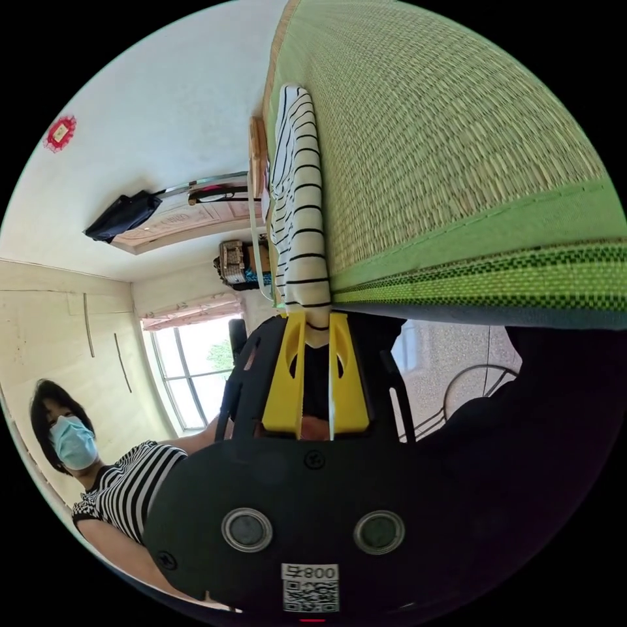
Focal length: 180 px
In this image, the depth of the spot at (x=449, y=357) is roughly 58.9cm.
The estimated distance from the spot at (x=201, y=201) to the spot at (x=388, y=251) is 159.6cm.
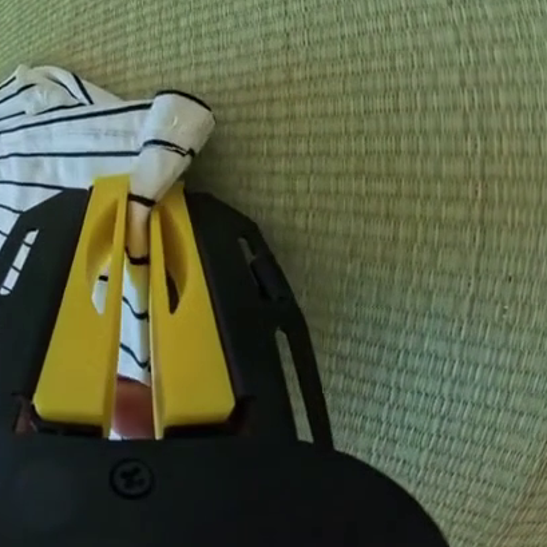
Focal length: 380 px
In this image, the depth of the spot at (x=328, y=125) is roughly 14.2cm.
The estimated distance from the spot at (x=281, y=119) to the spot at (x=79, y=328) is 11.9cm.
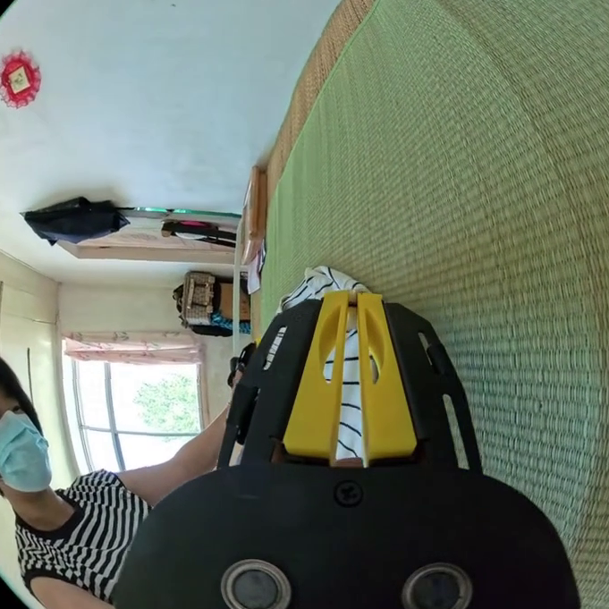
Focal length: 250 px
In this image, the depth of the spot at (x=207, y=336) is roughly 314.3cm.
The estimated distance from the spot at (x=207, y=336) to the spot at (x=236, y=114) is 281.6cm.
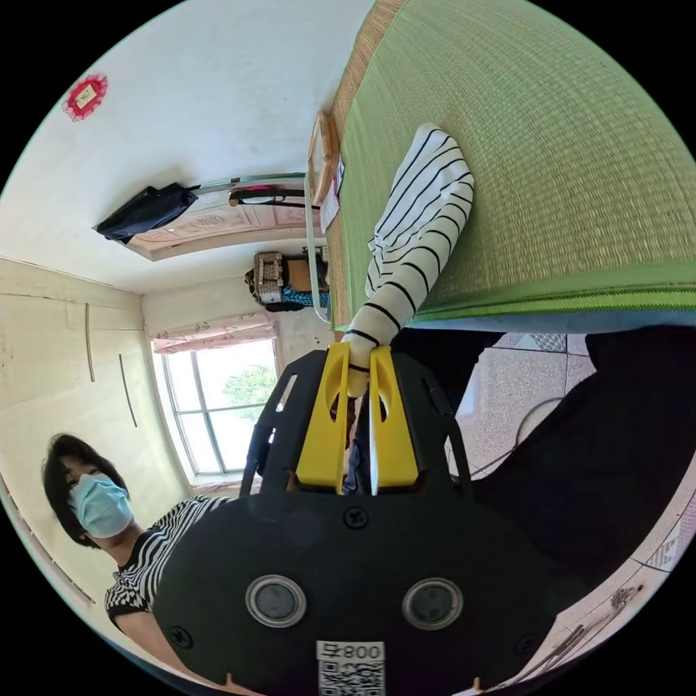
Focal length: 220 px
In this image, the depth of the spot at (x=206, y=286) is roughly 272.3cm.
The estimated distance from the spot at (x=455, y=273) to the spot at (x=515, y=186) is 13.1cm.
